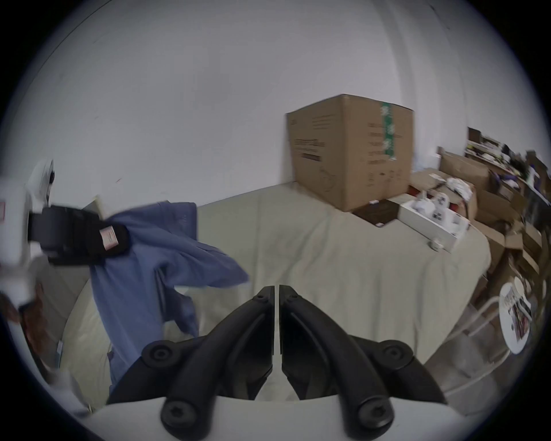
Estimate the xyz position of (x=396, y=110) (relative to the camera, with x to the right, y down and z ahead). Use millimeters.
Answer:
(572, -520, 509)

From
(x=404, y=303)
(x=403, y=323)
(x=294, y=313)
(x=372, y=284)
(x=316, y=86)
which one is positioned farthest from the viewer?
(x=316, y=86)

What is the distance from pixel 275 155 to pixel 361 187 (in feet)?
2.13

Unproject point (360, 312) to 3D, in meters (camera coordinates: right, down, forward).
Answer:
(0.185, 0.201, 0.289)

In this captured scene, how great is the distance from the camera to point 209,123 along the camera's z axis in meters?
0.85

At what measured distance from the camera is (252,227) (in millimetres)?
682

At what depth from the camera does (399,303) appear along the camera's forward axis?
0.902 ft

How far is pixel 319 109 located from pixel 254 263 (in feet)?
2.29

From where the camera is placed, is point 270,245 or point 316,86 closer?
point 270,245

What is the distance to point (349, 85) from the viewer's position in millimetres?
937

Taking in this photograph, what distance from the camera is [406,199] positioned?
2.287 ft

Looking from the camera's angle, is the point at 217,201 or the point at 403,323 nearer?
the point at 403,323

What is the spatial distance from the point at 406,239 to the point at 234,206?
0.85 metres

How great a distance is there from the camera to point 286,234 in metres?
0.60

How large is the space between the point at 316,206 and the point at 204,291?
597mm

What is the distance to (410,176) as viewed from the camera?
2.334 ft

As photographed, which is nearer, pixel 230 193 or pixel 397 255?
pixel 397 255

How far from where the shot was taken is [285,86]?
0.86m

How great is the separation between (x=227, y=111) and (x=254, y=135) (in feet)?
0.78

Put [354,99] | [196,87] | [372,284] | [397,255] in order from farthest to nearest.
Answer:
[196,87]
[354,99]
[397,255]
[372,284]

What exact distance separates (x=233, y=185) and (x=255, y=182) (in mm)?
153

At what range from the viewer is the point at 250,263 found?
0.49m

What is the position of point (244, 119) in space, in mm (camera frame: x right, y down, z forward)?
(-202, -648, 907)
